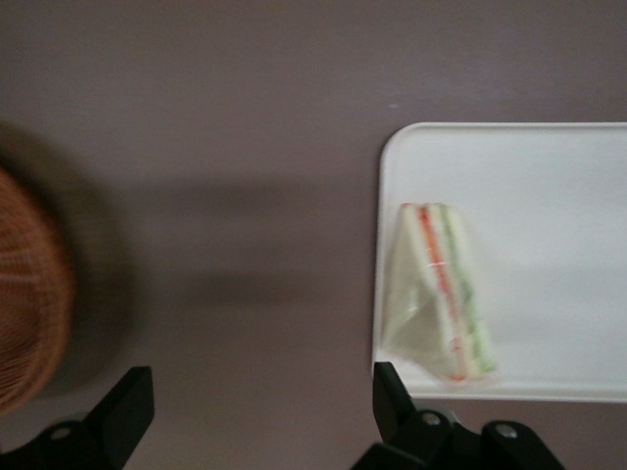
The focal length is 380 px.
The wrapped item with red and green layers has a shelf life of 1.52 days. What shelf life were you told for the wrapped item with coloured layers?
1.52 days
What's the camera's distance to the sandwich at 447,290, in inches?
about 13.3 inches
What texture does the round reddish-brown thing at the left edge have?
woven, like wicker
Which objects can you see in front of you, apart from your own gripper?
sandwich, white tray, woven basket
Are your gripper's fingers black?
yes
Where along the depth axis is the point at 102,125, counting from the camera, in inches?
about 13.4 inches
